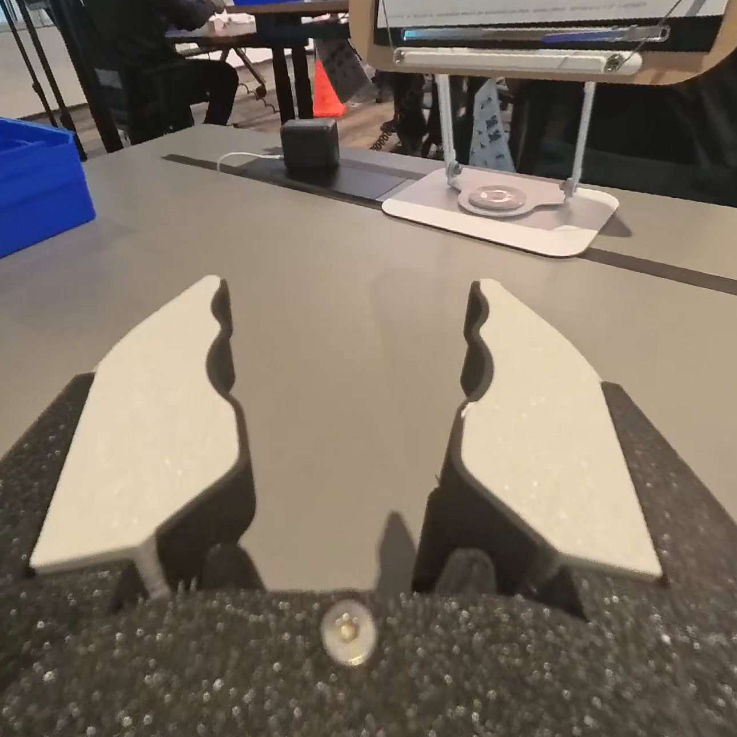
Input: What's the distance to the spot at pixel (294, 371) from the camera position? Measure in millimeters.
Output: 332 mm
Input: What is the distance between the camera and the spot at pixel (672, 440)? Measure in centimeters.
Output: 27.6 cm
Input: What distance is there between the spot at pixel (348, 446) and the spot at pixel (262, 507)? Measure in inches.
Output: 2.3 in
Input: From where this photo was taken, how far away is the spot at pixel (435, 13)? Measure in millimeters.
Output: 386 mm
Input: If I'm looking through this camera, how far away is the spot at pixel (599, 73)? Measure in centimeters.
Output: 34.0 cm
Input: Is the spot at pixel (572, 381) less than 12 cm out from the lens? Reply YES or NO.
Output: YES
